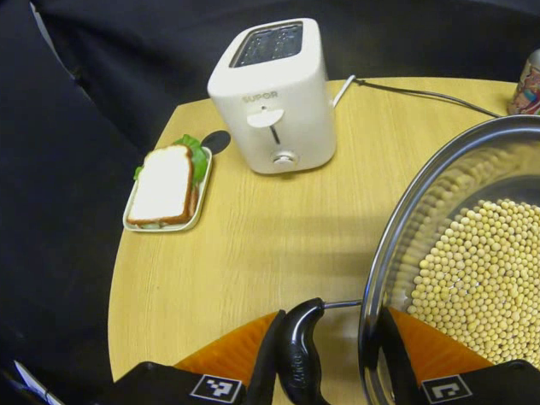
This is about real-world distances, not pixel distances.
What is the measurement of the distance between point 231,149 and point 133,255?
0.697ft

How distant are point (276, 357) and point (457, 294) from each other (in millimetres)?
123

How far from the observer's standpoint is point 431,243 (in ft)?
0.507

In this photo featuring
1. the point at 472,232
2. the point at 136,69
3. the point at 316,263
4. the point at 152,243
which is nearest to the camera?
the point at 472,232

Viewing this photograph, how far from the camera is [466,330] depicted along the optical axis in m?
0.125

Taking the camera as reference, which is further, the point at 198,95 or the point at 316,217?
the point at 198,95

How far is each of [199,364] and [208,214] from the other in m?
0.246

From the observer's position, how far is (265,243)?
0.283 metres

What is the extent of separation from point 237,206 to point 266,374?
240 mm

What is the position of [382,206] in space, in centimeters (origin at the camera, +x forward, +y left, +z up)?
(26.0, -11.4, -0.5)

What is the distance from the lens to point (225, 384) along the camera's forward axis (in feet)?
0.238

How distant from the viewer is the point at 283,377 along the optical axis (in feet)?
0.351

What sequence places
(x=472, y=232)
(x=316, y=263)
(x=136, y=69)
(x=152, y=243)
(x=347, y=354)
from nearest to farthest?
(x=472, y=232), (x=347, y=354), (x=316, y=263), (x=152, y=243), (x=136, y=69)

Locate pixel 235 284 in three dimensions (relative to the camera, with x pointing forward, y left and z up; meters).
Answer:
(0.271, 0.039, -0.094)

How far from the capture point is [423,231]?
14.4 cm

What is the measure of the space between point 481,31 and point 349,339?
56.4 cm

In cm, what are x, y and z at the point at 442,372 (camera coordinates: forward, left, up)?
(6.4, -5.5, -7.0)

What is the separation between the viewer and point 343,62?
39.8cm

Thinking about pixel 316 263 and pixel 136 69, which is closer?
pixel 316 263

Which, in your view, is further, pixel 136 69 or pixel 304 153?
pixel 136 69

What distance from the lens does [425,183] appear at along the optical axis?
0.114 meters

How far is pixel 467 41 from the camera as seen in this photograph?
0.302 m

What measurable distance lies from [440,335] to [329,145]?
0.230m
